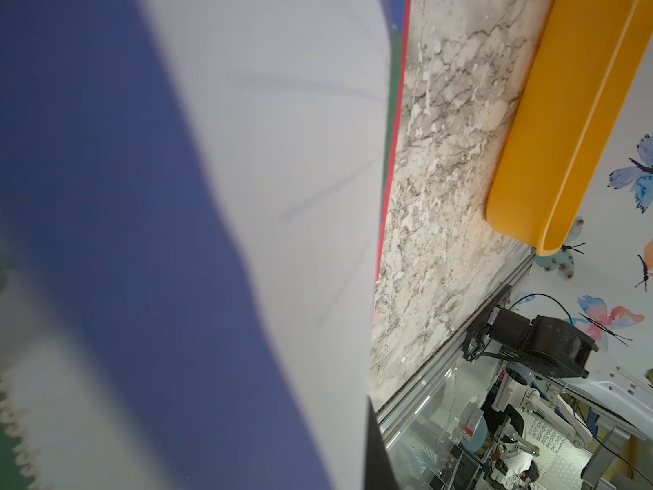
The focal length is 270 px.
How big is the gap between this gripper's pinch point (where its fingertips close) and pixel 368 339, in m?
0.14

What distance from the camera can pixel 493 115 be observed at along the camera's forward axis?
26.3 centimetres

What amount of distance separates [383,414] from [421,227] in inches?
8.41

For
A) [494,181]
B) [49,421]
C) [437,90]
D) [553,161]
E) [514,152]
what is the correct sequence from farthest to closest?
[494,181], [514,152], [553,161], [437,90], [49,421]

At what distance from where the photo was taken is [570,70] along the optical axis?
24.5cm

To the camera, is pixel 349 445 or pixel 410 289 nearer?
pixel 349 445

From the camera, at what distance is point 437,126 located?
20.4 centimetres

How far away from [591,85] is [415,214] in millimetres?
198

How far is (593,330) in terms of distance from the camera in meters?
0.63

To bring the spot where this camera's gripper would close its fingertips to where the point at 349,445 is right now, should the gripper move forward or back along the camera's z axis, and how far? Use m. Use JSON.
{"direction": "back", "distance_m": 0.027}

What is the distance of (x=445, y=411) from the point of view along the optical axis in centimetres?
51.5

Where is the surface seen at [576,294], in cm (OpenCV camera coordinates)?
(63.4, 11.7, 64.7)

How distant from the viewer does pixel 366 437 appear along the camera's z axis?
0.07m

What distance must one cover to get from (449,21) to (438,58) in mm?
21

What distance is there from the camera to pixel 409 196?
0.21 meters

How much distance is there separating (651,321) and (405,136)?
790 millimetres

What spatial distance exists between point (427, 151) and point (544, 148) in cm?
15.7

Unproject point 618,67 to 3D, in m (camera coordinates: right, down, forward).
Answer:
(0.415, -0.236, 0.362)

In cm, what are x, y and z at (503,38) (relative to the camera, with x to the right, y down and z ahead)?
(15.2, -16.5, 22.7)

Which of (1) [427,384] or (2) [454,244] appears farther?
(1) [427,384]

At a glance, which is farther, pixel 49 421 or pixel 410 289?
pixel 410 289

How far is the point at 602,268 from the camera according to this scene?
0.59 meters

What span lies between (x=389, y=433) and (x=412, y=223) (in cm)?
27.2

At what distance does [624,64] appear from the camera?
1.173 ft

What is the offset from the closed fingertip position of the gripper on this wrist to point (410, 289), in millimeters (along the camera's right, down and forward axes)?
(76, -11, 169)

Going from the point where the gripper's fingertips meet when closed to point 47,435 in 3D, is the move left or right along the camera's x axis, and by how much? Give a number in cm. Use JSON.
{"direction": "left", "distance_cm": 9.7}

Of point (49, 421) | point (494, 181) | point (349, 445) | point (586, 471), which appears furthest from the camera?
point (586, 471)
